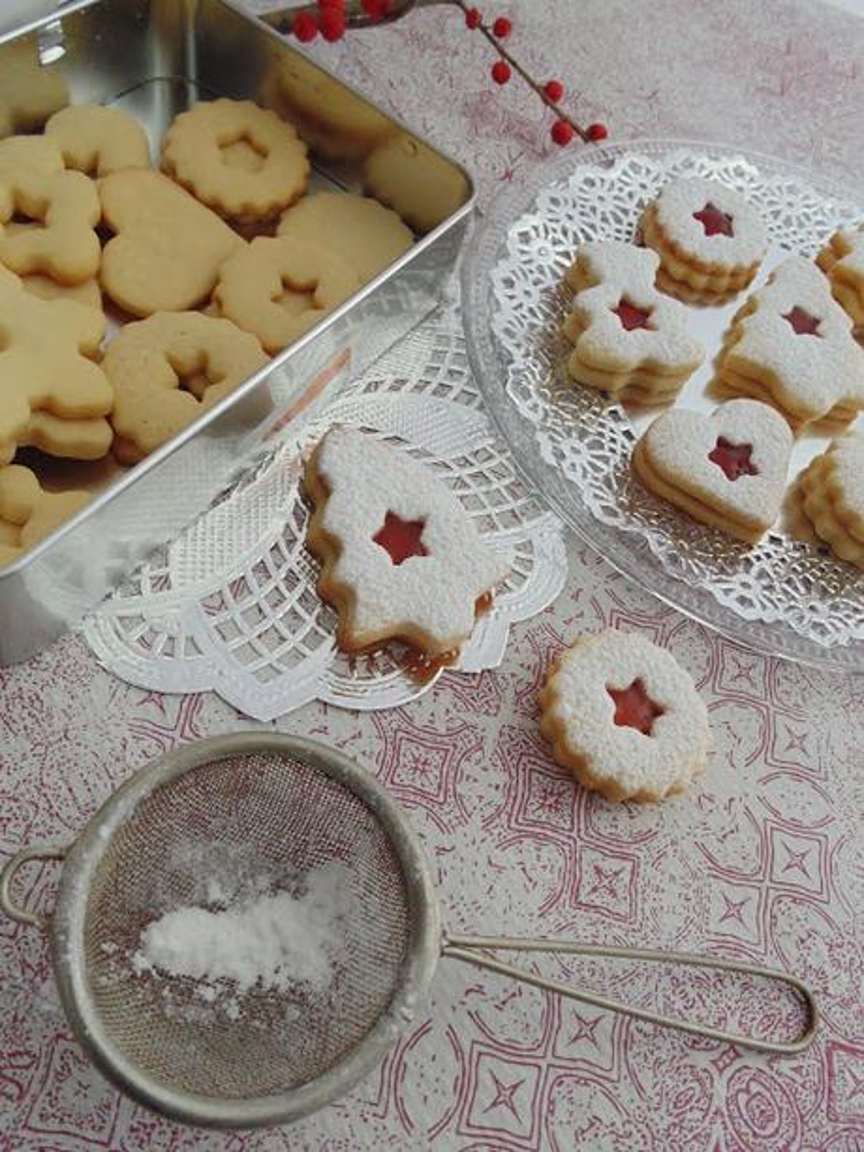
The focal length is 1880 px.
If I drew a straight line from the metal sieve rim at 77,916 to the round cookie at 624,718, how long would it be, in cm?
Roughly 16.3cm.
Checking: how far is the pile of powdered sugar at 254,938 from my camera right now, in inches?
Somewhere near 18.3in.
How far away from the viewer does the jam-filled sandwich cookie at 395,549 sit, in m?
Depth: 0.536m.
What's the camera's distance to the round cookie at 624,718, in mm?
That's 523mm.
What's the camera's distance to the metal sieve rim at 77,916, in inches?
I'd say 17.5in.
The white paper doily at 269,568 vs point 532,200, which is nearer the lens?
The white paper doily at 269,568, I think.
